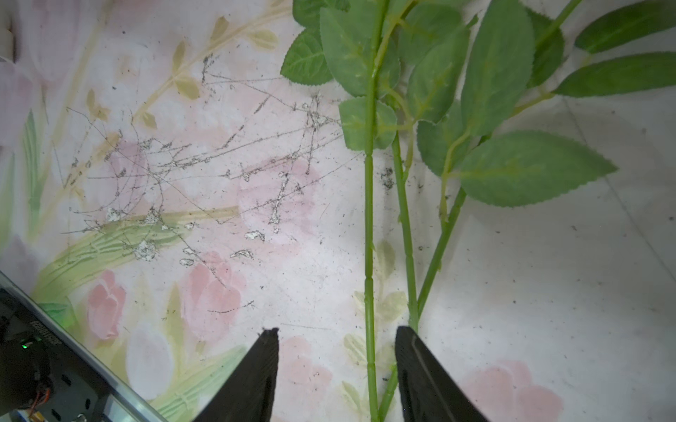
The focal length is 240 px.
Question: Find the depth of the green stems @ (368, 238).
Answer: 16.3 cm from the camera.

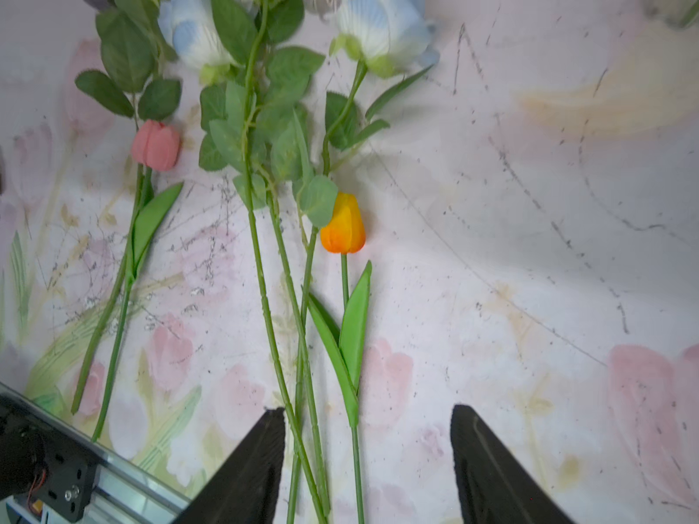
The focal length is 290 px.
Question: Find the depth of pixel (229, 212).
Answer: 29.4 cm from the camera.

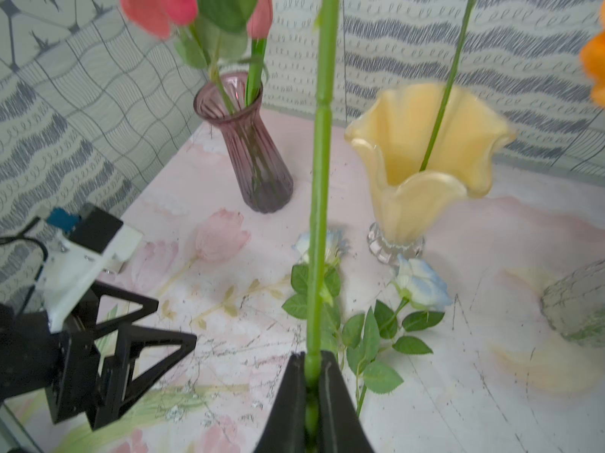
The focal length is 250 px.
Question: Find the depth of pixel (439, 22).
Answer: 38.1 cm from the camera.

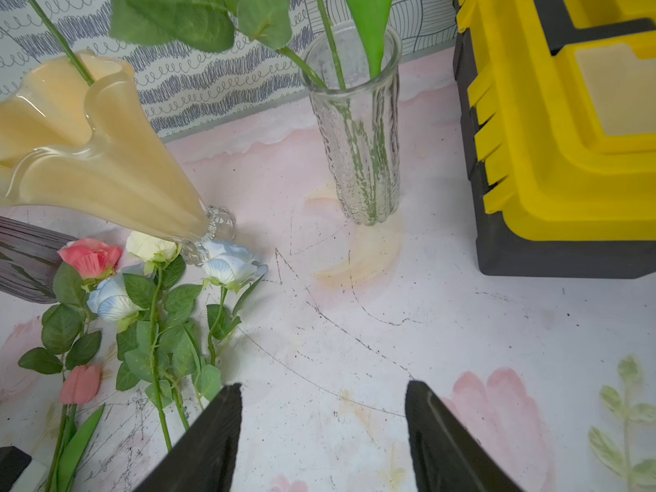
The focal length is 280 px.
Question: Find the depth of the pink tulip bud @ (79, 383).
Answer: 33.8 cm from the camera.

